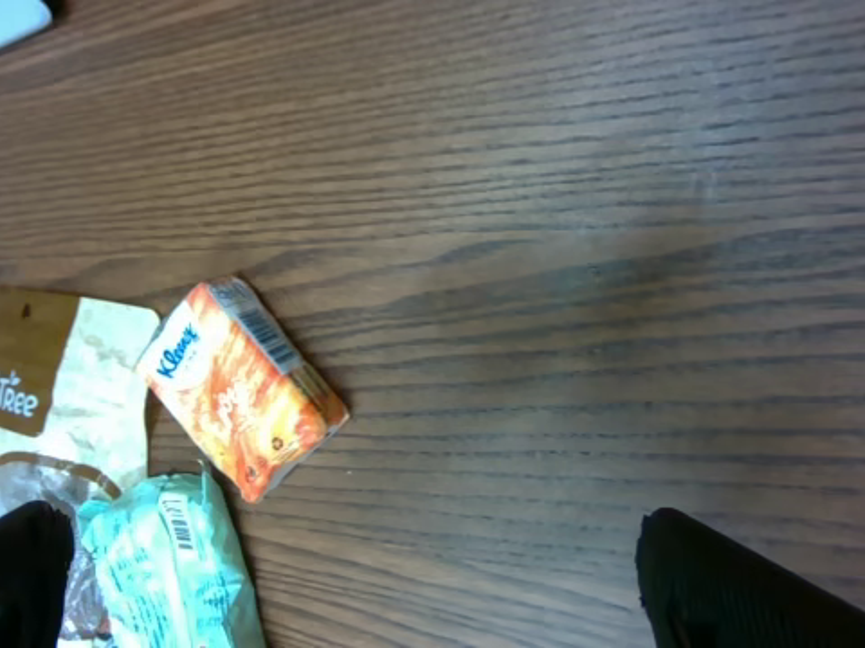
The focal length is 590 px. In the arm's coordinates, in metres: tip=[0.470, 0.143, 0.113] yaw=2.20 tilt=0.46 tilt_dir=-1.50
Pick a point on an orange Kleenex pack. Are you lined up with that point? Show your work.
Orange Kleenex pack: at (247, 386)
Where the gripper would land: (502, 364)
Offset right in the image ≈ -0.087 m
Offset up in the image ≈ -0.012 m
Image right, in the arm's axes = (cos(yaw), sin(yaw)) = (cos(2.20), sin(2.20)) = (-0.589, 0.808)
Image up, in the arm's axes = (-sin(yaw), cos(yaw)) = (-0.808, -0.589)
Move = offset right × image right + offset up × image up = -0.087 × (-0.589, 0.808) + (-0.012) × (-0.808, -0.589) = (0.061, -0.063) m
New position = tip + move = (0.470, 0.143) + (0.061, -0.063) = (0.531, 0.080) m
Length of the move = √(0.061² + (-0.063)²) = 0.088 m
Lined up (within 0.02 m)? 0.088 ≥ 0.02, so no
